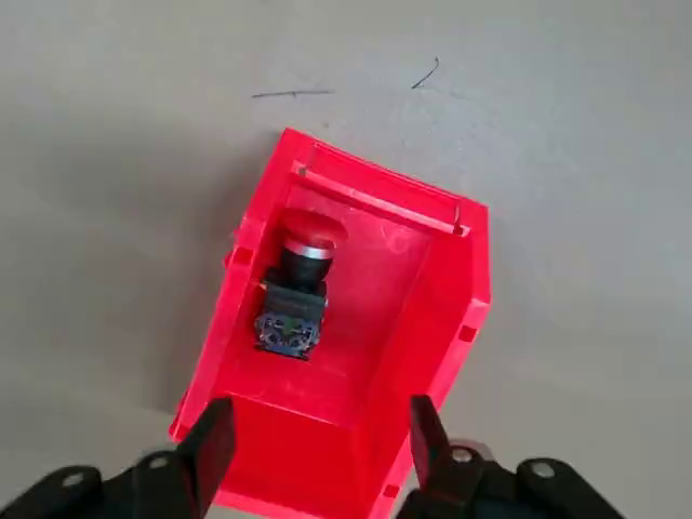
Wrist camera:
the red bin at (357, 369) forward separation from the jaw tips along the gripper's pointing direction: 10.0 centimeters
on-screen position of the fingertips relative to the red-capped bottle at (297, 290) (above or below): below
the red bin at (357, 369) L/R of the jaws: right
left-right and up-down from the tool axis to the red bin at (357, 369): right 1.4 centimeters / down 2.4 centimeters
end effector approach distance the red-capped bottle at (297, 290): 6.6 centimeters
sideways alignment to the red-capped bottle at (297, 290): left 1.7 centimeters
